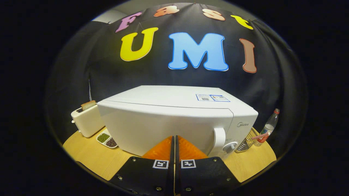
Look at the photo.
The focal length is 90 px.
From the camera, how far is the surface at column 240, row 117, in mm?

129 millimetres

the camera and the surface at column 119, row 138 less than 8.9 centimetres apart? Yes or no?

No

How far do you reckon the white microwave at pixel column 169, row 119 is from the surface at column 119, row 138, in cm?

20.2 centimetres

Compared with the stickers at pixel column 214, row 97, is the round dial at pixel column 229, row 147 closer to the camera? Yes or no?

Yes

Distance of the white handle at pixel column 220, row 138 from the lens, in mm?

127 millimetres

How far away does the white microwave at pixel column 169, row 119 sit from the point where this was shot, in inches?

5.6 inches

